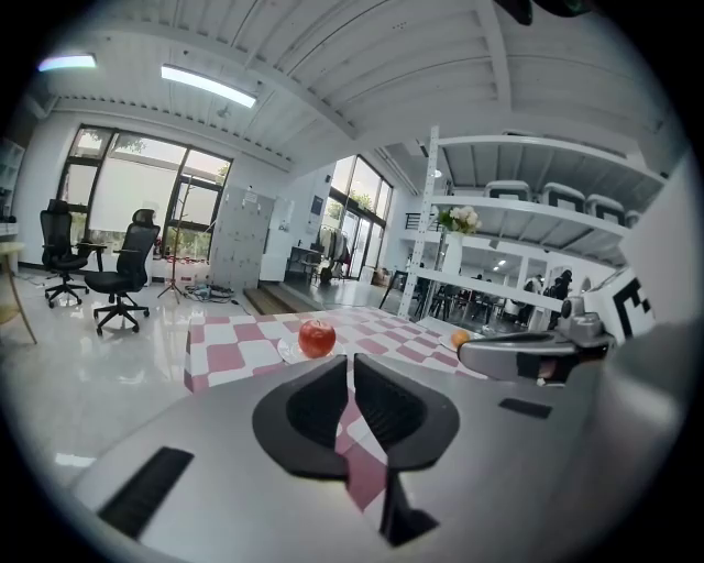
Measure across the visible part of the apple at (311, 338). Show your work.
Actual size: about 7.7 cm
Endpoints: (298, 338), (336, 338)
Apparent size = 336 - 298 = 38 px
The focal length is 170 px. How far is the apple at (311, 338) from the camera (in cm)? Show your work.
Depth = focal length * actual size / apparent size = 170 * 7.7 / 38 = 34.4 cm
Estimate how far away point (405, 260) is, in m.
7.149
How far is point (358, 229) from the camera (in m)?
5.554
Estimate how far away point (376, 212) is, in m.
6.060
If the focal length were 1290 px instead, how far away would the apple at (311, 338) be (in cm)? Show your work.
Depth = focal length * actual size / apparent size = 1290 * 7.7 / 38 = 261.4 cm
